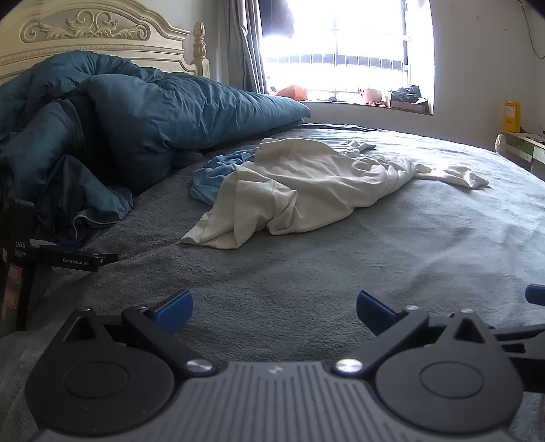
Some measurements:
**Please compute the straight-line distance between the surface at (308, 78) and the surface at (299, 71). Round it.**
5 inches or so.

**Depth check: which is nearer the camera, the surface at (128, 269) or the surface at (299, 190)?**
That would be the surface at (128, 269).

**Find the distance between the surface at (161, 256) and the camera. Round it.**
About 12 inches from the camera.

